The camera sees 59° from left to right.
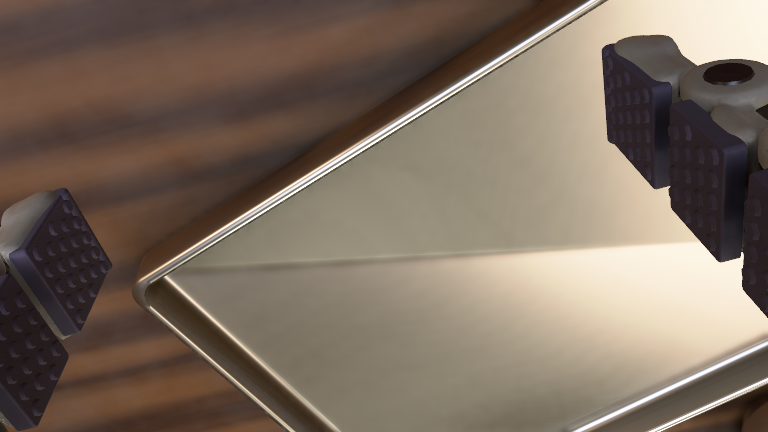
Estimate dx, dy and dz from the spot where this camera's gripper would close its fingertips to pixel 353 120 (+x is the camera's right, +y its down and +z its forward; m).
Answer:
(-0.008, -0.044, 0.246)

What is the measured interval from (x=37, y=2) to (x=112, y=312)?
206 mm

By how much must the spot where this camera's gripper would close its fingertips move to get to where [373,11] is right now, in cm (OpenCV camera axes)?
(0.4, -9.7, 21.2)

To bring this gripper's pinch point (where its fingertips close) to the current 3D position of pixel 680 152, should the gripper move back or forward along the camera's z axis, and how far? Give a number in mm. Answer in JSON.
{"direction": "back", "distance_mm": 36}

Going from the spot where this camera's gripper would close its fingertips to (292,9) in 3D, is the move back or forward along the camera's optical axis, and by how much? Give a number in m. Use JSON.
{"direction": "forward", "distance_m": 0.208}

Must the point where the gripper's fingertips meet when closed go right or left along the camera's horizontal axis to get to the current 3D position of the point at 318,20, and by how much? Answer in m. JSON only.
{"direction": "left", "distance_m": 0.026}

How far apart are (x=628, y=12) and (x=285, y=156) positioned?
20.8 cm

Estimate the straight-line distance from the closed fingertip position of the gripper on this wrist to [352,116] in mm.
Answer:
249

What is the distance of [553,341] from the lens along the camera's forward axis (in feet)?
1.620

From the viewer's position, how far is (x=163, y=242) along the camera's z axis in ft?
1.384

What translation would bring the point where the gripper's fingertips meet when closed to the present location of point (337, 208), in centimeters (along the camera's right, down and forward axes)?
(-1.9, 0.7, 26.8)

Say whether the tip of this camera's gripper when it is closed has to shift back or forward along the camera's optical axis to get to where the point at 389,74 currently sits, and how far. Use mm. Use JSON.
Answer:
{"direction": "forward", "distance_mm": 232}

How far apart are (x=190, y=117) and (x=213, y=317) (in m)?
0.142

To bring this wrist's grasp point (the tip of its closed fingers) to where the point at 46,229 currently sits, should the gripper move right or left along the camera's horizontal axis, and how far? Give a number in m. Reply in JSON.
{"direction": "left", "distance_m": 0.058}

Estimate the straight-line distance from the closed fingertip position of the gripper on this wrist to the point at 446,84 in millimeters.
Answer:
215

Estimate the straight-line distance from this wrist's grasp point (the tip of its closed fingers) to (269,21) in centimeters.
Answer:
23.5

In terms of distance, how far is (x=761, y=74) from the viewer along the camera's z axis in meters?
0.112

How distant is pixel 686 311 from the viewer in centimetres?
48.9

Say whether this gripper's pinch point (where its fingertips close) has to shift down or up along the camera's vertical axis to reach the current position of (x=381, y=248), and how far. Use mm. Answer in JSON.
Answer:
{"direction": "down", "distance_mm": 33}

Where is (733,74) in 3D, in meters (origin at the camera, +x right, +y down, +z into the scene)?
(0.059, -0.024, 0.114)
